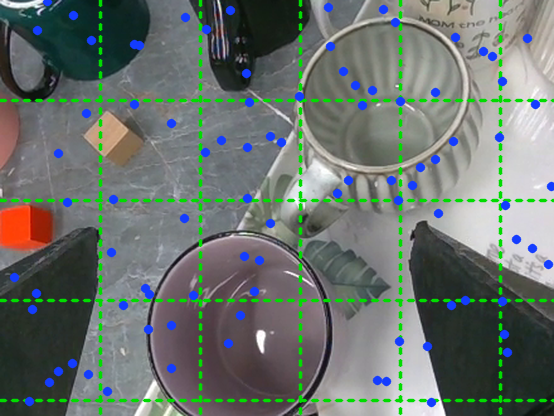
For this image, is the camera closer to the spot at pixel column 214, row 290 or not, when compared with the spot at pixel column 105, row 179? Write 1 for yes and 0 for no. 1
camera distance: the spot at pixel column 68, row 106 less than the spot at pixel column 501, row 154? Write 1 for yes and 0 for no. 0
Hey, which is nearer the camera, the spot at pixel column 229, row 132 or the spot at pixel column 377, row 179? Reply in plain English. The spot at pixel column 377, row 179, by the look of it.
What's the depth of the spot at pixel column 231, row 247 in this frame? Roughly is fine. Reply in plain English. The camera is 0.27 m from the spot at pixel column 231, row 247.
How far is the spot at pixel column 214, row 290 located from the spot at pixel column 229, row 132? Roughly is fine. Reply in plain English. About 0.13 m, straight-line.
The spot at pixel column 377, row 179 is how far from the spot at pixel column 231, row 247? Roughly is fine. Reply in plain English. Estimated: 0.08 m.
